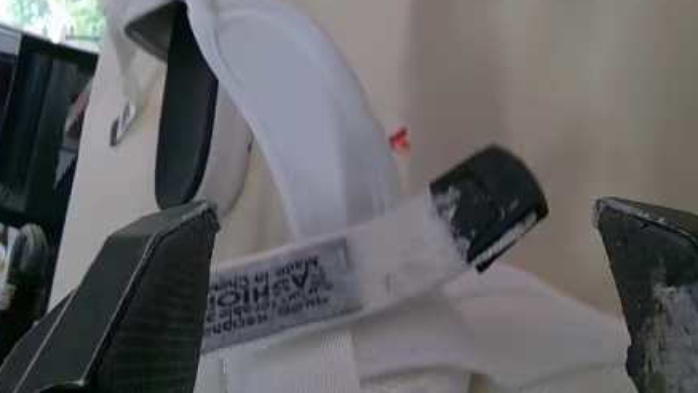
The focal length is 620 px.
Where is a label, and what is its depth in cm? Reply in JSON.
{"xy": [277, 296], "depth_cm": 11.2}
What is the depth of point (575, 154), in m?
0.153
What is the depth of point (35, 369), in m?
0.061
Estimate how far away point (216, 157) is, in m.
0.331
